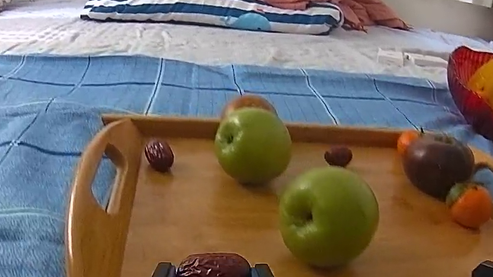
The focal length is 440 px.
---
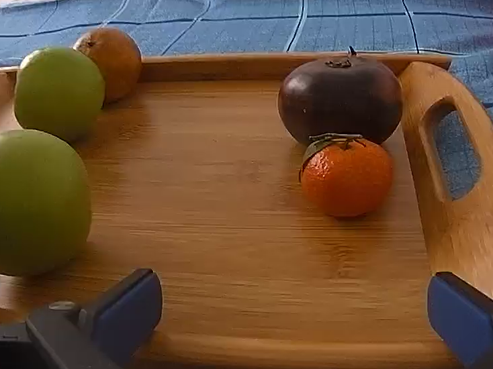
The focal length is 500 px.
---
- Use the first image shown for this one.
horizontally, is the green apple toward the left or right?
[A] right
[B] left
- A
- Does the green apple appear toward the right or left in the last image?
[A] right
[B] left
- B
